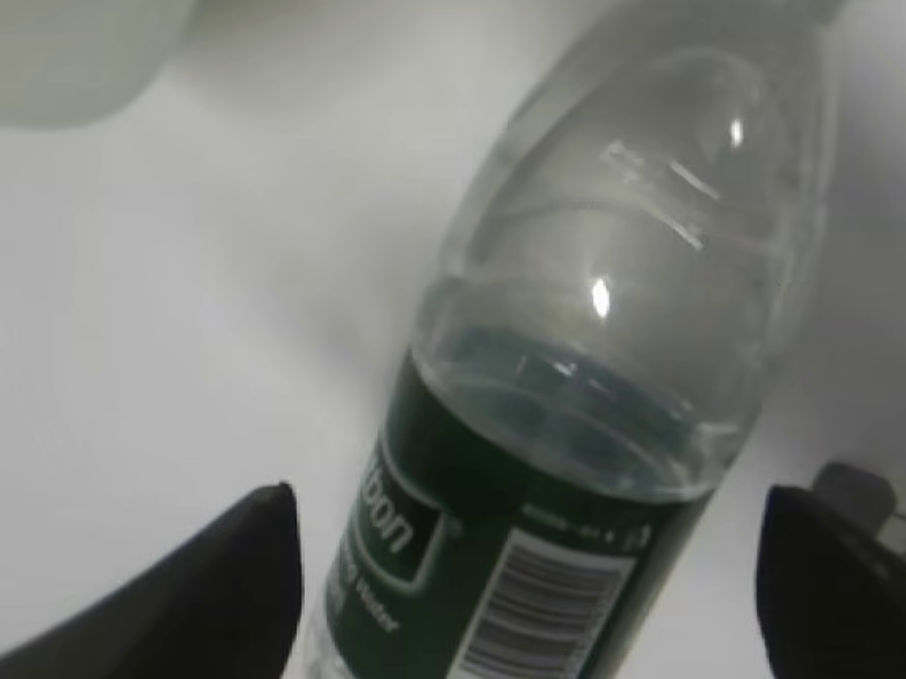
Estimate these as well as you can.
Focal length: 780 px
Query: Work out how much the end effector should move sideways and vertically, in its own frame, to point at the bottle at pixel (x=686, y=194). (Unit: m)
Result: right: 0.033, up: 0.043
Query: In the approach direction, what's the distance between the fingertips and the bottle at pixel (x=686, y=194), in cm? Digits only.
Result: 5.4
